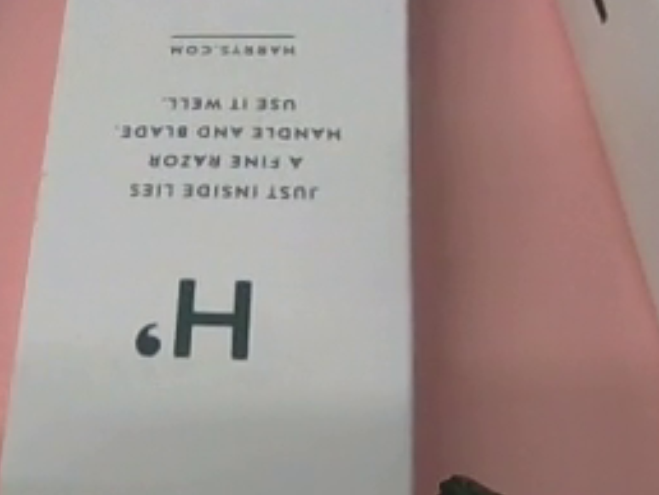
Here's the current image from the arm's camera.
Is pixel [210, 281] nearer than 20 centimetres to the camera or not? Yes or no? yes
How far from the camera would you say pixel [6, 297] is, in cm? 17.5 centimetres
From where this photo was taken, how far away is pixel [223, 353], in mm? 139 millimetres
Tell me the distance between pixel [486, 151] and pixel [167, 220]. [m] 0.073 metres
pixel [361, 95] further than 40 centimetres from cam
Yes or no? no
